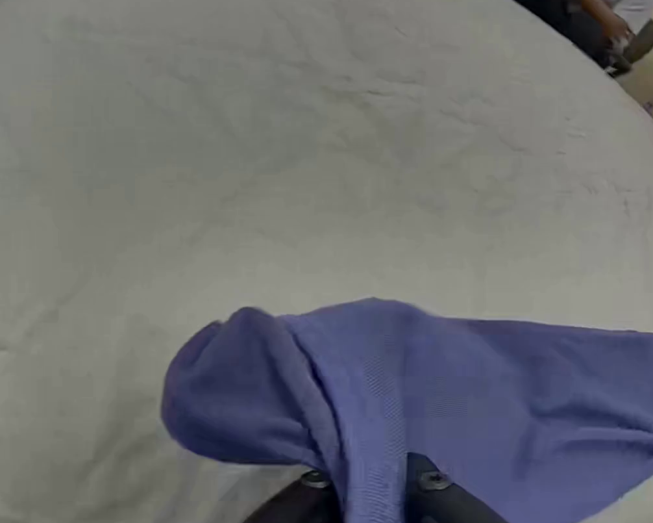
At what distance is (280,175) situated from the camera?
0.242 m

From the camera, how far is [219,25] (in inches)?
11.58

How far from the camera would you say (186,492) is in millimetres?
146

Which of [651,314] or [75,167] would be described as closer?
[75,167]

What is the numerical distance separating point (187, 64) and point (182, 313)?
0.660 ft

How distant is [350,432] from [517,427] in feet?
0.524

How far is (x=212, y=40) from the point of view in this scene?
0.923 ft

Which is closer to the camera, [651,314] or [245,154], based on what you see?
[245,154]

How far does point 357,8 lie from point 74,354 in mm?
454

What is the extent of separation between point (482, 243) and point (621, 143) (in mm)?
600

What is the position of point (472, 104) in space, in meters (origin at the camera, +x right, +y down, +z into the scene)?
(0.159, -0.181, 0.373)

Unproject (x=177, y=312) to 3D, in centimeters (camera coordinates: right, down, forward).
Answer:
(-7.8, 2.5, 18.4)

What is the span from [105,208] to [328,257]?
0.453ft

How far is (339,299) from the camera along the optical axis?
0.217m

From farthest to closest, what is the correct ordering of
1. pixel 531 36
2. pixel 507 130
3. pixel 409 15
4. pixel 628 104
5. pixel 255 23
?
pixel 628 104 → pixel 531 36 → pixel 409 15 → pixel 507 130 → pixel 255 23

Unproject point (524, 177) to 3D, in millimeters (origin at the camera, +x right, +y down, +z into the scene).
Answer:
(206, -93, 346)

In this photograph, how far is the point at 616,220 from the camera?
403mm

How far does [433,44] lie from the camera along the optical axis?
412 mm

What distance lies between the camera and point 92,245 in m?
0.182

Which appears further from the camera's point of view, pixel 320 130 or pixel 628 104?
pixel 628 104

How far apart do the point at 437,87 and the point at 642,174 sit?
0.554 metres

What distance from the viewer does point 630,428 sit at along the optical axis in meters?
0.229

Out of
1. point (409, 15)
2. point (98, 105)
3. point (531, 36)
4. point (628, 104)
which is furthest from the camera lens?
point (628, 104)
